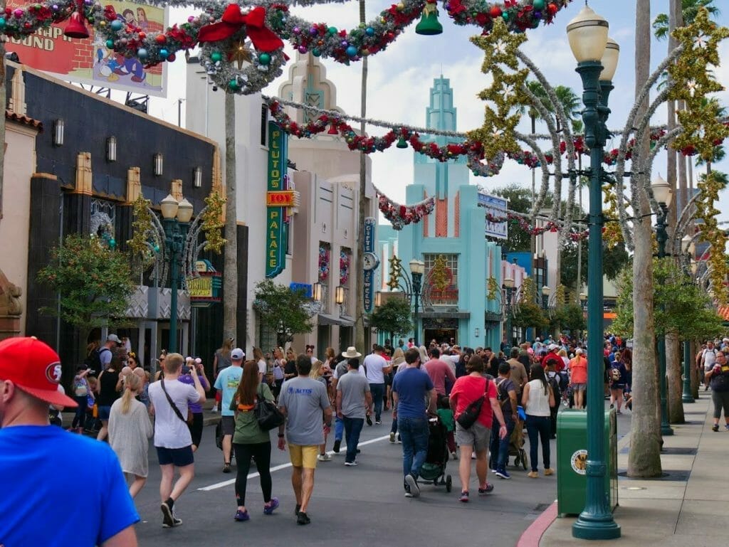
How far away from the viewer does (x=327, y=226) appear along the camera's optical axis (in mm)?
43469

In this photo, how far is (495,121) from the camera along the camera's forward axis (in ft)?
42.8

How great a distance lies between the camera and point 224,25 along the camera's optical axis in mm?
13016

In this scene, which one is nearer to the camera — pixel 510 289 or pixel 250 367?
pixel 250 367

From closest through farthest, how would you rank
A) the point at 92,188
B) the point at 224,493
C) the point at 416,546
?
the point at 416,546 → the point at 224,493 → the point at 92,188

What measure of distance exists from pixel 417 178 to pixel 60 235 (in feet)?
129

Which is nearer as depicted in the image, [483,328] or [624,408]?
[624,408]

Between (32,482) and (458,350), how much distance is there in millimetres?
26549

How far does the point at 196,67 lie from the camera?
36844 mm

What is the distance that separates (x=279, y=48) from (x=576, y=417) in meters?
5.65

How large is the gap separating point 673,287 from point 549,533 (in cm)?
1370

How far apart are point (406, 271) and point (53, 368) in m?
58.5

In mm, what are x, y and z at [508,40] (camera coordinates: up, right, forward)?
(2672, 1655, 12617)

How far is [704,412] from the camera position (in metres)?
29.8

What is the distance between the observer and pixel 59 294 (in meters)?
24.7

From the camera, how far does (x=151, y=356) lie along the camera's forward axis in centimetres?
3098

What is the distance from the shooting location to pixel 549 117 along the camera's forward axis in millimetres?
13008

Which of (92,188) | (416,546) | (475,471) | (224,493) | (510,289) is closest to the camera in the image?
(416,546)

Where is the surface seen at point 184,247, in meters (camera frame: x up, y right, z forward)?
(0.75, -5.12, 31.31)

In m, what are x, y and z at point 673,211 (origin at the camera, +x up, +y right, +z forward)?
(1.64, 8.16, 29.08)

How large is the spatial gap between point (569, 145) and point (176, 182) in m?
21.4

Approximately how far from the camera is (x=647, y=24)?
16.0 metres

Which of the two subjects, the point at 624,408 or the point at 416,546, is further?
the point at 624,408
